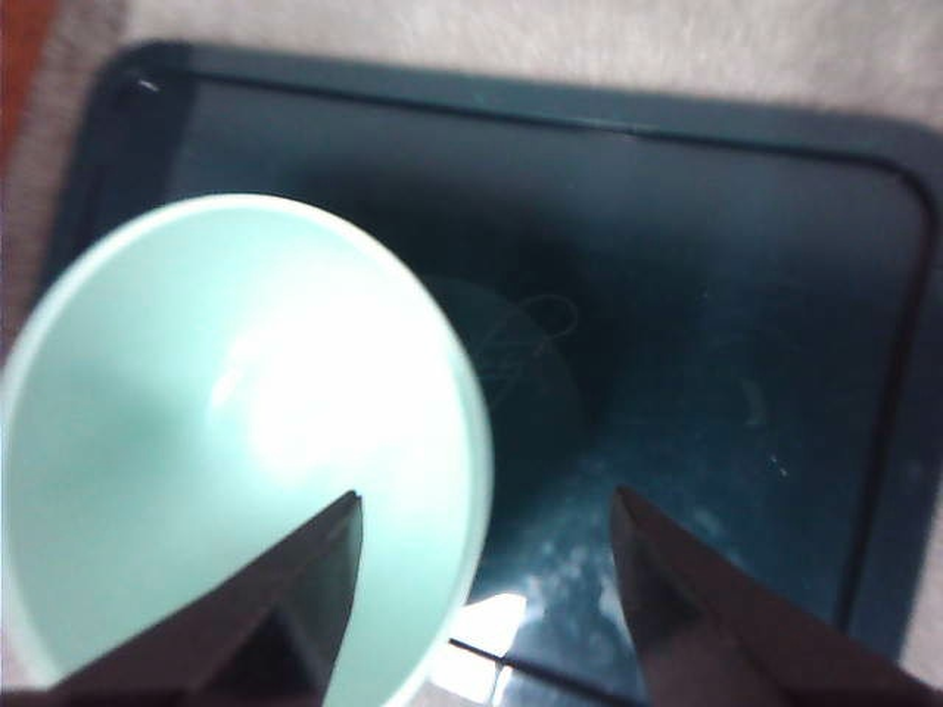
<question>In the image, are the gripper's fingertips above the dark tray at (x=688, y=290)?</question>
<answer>No.</answer>
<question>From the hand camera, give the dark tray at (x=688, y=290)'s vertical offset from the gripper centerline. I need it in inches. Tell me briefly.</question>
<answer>Target offset 1.0 in up.</answer>
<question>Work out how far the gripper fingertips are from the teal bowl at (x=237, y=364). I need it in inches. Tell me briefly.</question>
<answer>The teal bowl is 4.1 in away.</answer>
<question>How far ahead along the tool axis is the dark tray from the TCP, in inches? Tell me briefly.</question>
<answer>Something like 2.3 in.</answer>
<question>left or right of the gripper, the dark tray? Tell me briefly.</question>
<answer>Right, I think.</answer>
